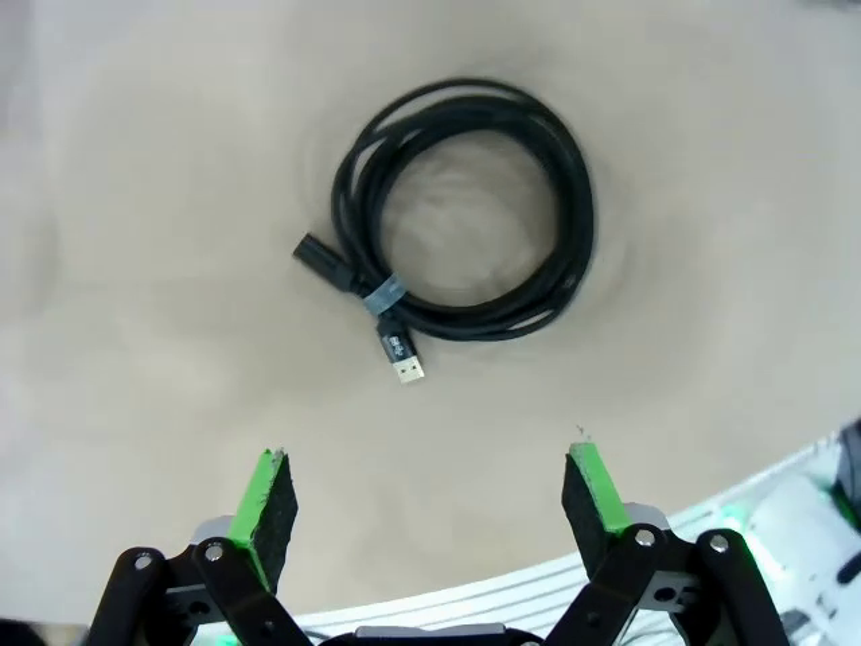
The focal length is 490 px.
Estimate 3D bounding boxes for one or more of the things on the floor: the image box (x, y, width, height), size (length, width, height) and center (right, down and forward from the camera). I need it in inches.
coiled black USB cable: [293, 78, 302, 304]; [5.6, 5.4, 0.8]; [0.6, -1.9, 9.2] in

